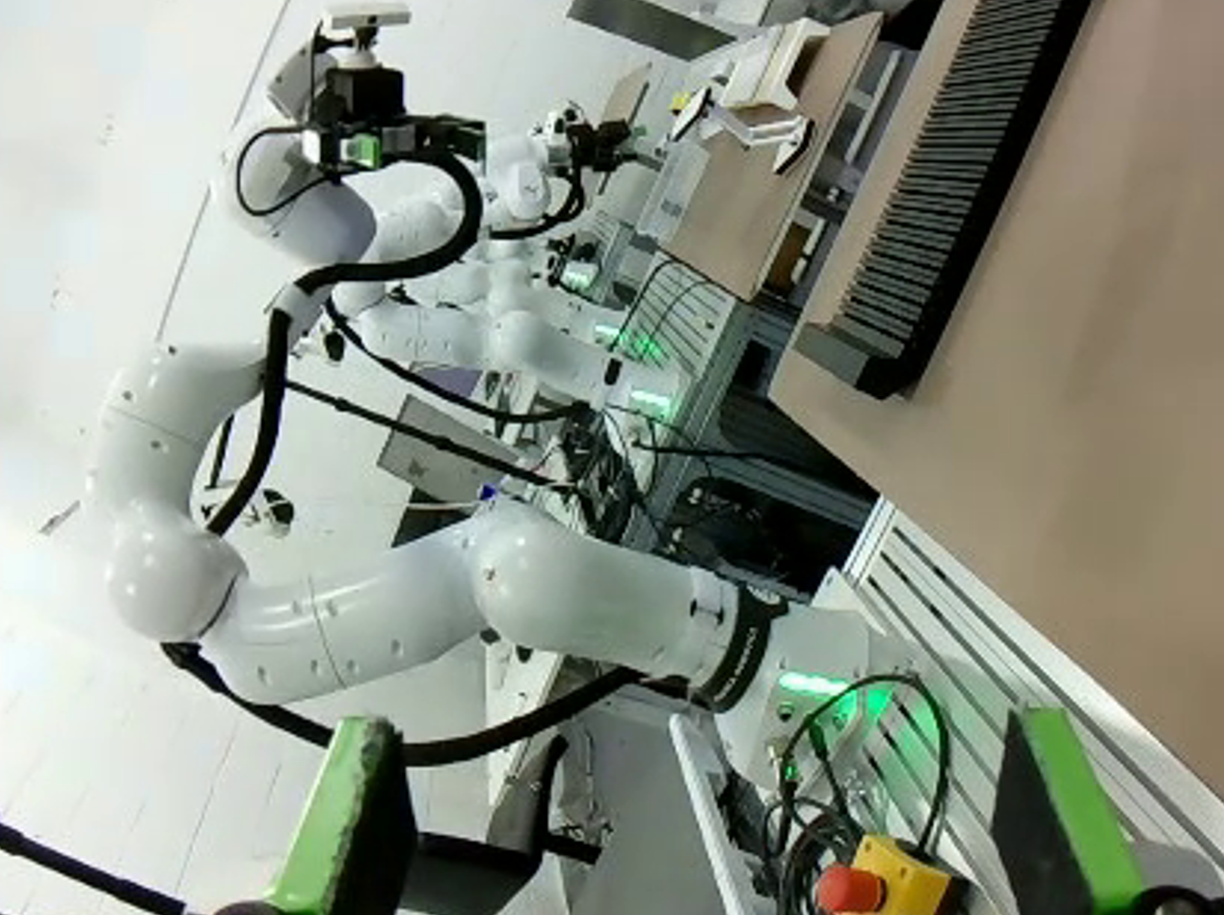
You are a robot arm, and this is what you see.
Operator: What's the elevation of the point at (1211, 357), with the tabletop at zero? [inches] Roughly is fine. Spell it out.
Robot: Zero inches
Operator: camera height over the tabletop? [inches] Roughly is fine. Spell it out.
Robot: Fifteen inches
